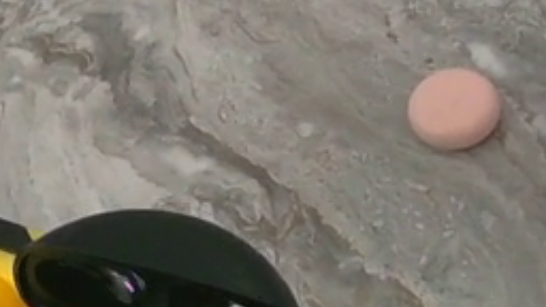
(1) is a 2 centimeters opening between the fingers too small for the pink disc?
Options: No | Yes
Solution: Yes
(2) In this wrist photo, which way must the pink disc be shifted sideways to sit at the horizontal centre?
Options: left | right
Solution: left
